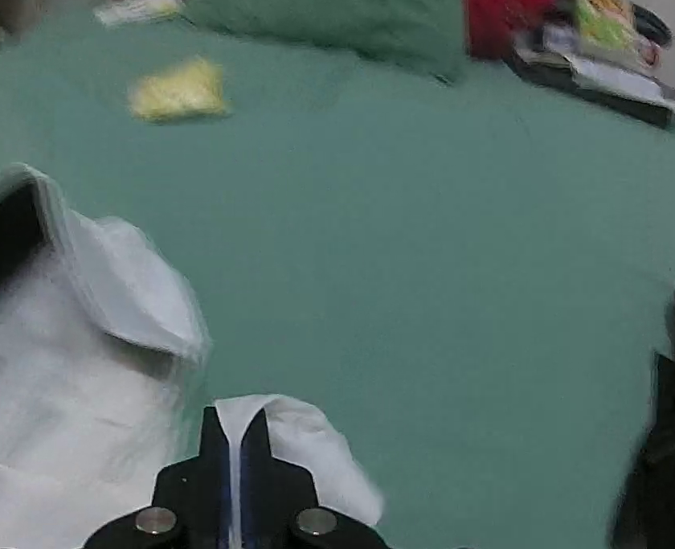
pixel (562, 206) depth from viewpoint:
52cm
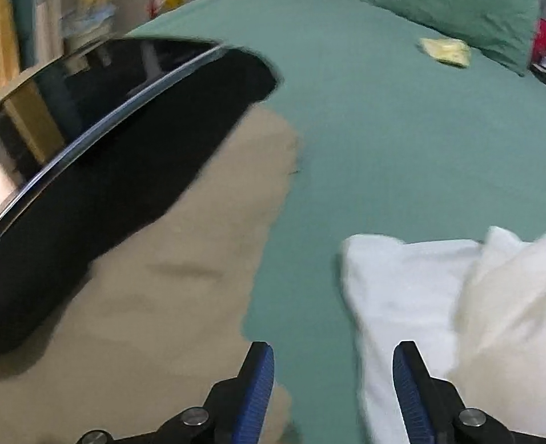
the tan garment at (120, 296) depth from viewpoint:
16cm
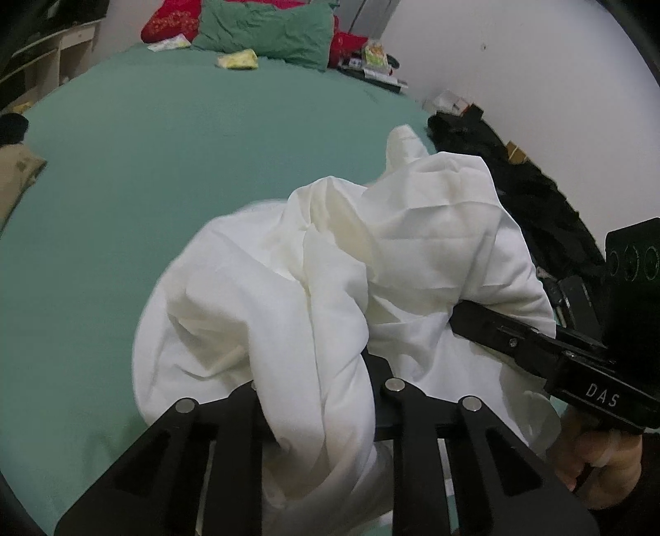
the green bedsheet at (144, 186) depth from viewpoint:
19cm
